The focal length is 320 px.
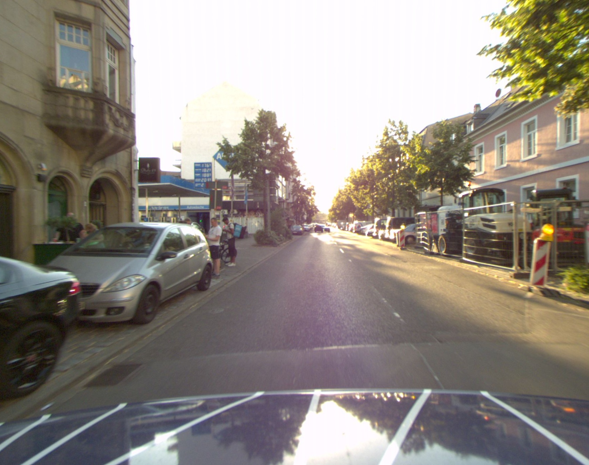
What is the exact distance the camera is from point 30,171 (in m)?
8.66

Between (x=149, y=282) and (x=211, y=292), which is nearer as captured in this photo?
(x=149, y=282)

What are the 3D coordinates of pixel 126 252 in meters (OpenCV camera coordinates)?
(-3.36, 0.40, 6.88)

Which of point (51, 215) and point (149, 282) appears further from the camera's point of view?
point (51, 215)

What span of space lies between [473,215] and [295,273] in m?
6.55

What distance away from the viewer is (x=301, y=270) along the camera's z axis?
1164cm

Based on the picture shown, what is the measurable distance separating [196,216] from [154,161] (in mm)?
37041

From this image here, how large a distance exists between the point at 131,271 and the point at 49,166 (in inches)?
242

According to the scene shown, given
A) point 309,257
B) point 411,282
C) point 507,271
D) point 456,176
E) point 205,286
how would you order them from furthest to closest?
point 456,176, point 309,257, point 507,271, point 411,282, point 205,286

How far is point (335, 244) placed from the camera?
23.4 meters

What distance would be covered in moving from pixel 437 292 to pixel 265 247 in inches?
606

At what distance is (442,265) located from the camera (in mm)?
12170

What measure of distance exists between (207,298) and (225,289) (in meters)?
1.19

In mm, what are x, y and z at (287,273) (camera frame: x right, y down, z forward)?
(-183, 1400, 11047)

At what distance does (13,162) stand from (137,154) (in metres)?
3.71

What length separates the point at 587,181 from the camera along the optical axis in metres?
13.9

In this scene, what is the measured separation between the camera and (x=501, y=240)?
1023 centimetres

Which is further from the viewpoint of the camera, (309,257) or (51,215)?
(309,257)

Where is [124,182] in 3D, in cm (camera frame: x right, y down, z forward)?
(-639, -190, 1288)

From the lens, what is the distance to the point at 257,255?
17.3 meters

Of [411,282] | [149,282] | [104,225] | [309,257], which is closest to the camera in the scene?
[149,282]

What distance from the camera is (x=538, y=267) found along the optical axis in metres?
6.63

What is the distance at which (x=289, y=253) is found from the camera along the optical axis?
18.3 m
